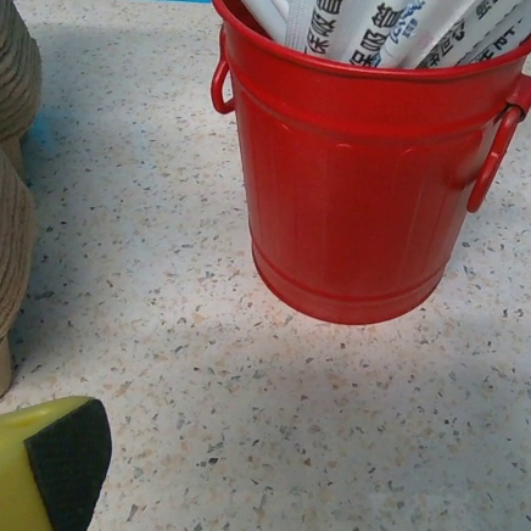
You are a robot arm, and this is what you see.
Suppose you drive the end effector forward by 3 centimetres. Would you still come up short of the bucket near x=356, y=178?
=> Yes.
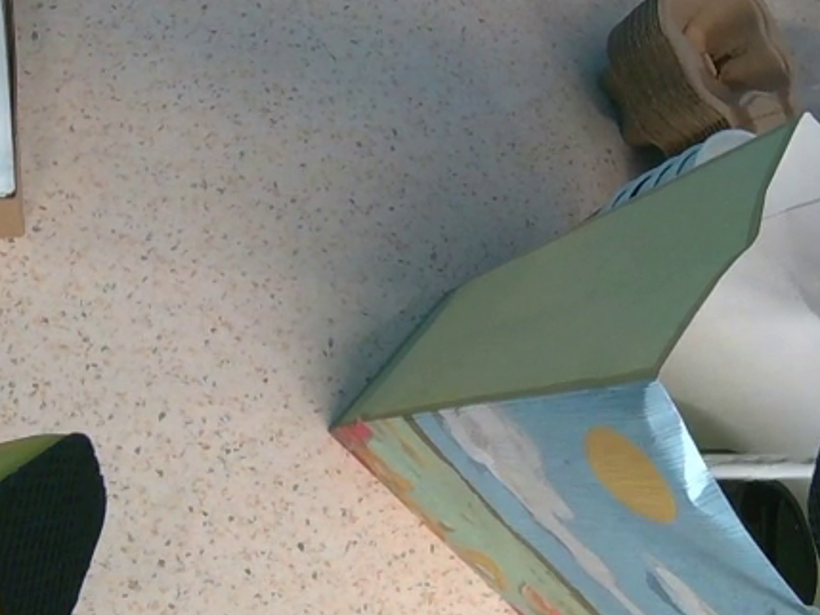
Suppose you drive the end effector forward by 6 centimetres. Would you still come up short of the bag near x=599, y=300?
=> Yes.
